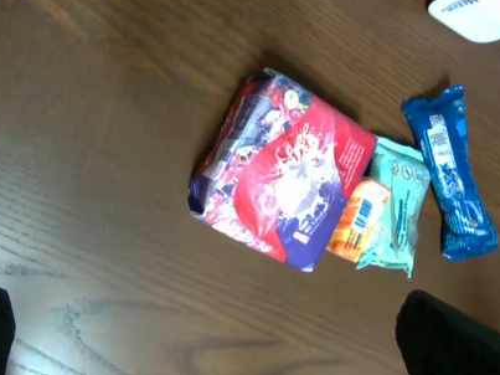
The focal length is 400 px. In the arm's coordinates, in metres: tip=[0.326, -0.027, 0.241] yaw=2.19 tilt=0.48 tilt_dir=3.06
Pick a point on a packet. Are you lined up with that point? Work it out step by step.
Packet: at (436, 114)
Going straight down, the gripper lands at: (104, 183)
Gap right in the picture ≈ 0.314 m
Gap up in the picture ≈ 0.062 m
Picture right, in the arm's axes = (cos(yaw), sin(yaw)) = (cos(2.19), sin(2.19)) = (-0.580, 0.814)
Picture up, in the arm's axes = (-sin(yaw), cos(yaw)) = (-0.814, -0.580)
Move = gap right × picture right + gap up × picture up = 0.314 × (-0.580, 0.814) + 0.062 × (-0.814, -0.580) = (-0.233, 0.220) m
New position = tip + move = (0.326, -0.027) + (-0.233, 0.220) = (0.093, 0.193) m
Distance to move = √((-0.233)² + 0.220²) = 0.320 m
Lined up (within 0.02 m)? 0.320 ≥ 0.02, so no
